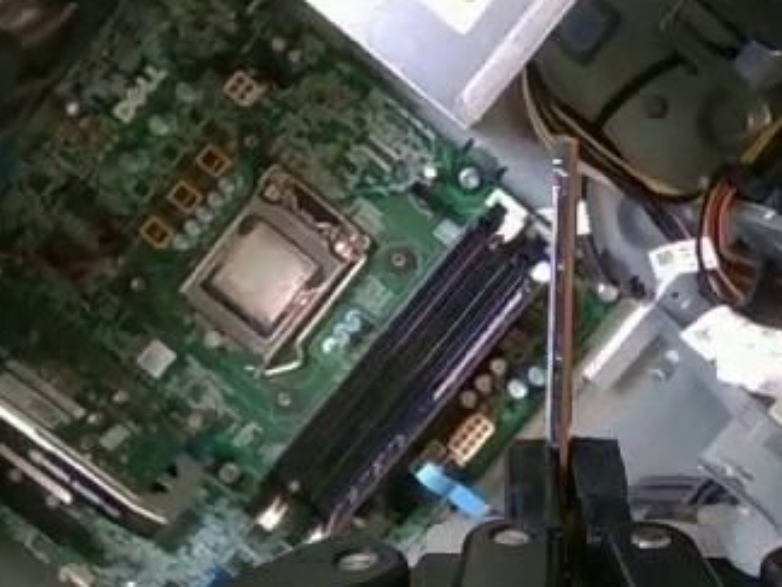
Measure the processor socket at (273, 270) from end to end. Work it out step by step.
True span ≈ 6.7 cm
Opposite edges: (225, 335), (325, 201)
Span in pixels = √((325 − 225)² + (335 − 201)²) = 167 px
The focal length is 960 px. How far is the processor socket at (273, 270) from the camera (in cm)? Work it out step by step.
Depth = focal length × true span / span in pixels = 960 × 6.7 / 167 = 38.5 cm
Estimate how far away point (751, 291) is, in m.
0.37
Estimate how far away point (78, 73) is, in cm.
37.7
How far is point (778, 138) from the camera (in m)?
0.35
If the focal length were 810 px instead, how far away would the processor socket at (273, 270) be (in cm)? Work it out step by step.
Depth = focal length × true span / span in pixels = 810 × 6.7 / 167 = 32.5 cm
